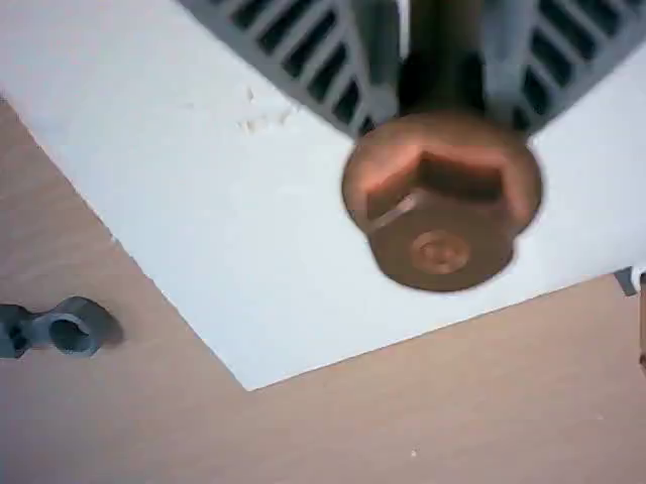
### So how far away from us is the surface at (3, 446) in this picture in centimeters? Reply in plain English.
I'd estimate 28.6 cm.

